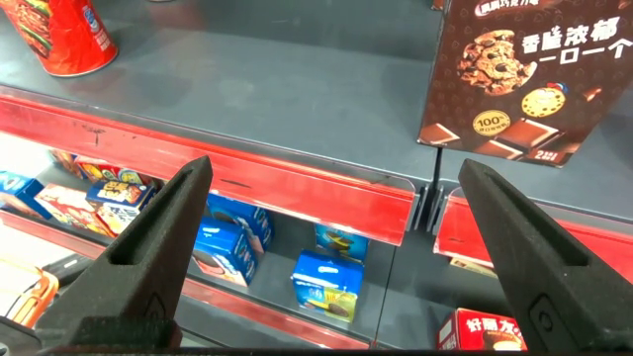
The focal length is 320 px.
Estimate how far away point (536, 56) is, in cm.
15.4
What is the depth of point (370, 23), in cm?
32.8
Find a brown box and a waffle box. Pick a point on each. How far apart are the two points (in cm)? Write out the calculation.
Brown box: pixel (532, 70), depth ≈ 15.9 cm
Waffle box: pixel (326, 276), depth ≈ 45.0 cm
Offset in the image plane ≈ 21.2 cm
Depth offset = 45.0 - 15.9 = 29.1 cm
Straight-line distance = √(offset in the image plane² + depth offset²) = √(21.2² + 29.1²) = 36.0 cm
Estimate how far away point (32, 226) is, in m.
0.670
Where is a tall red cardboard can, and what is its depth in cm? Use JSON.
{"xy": [57, 25], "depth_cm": 26.7}
